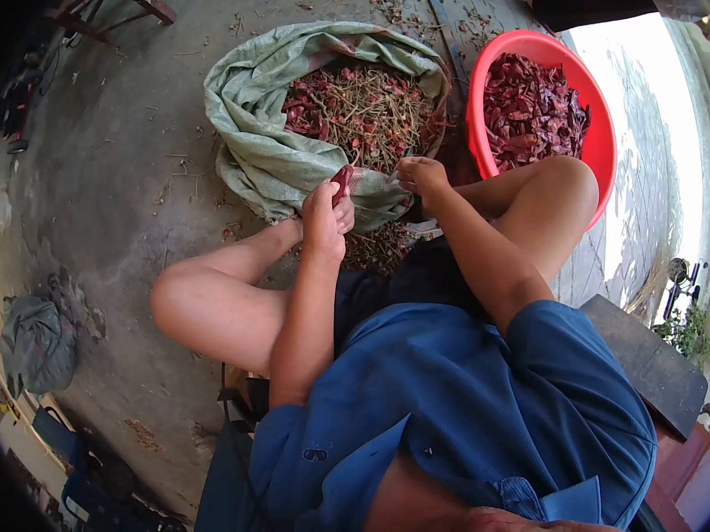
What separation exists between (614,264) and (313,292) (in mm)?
1777

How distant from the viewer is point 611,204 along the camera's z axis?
0.946m

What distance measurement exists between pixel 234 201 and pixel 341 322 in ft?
1.720

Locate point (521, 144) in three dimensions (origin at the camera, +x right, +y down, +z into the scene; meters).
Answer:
(0.455, -0.339, 0.596)

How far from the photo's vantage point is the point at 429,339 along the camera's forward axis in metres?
0.319

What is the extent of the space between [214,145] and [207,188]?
13.0 cm

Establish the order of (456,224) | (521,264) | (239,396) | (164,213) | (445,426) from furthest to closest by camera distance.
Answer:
(164,213) > (239,396) > (456,224) > (521,264) > (445,426)

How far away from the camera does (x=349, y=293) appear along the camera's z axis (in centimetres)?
49.2

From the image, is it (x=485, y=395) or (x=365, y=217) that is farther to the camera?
(x=365, y=217)

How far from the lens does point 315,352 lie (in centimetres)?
37.4

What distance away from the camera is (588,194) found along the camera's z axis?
318mm

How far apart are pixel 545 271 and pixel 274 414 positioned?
1.560ft

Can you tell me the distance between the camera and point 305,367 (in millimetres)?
367

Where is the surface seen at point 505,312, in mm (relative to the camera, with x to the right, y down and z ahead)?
(197, 62, 317)

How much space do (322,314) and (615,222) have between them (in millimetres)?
1669

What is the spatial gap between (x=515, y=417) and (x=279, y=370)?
311mm

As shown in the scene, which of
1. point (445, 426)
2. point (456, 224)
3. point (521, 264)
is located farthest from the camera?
point (456, 224)

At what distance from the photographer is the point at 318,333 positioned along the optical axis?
0.379m

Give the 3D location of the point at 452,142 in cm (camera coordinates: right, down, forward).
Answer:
(28.7, -37.1, 71.9)

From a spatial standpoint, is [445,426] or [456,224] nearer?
[445,426]

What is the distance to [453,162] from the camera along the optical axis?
74.6 centimetres

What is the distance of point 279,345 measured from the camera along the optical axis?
0.376 meters
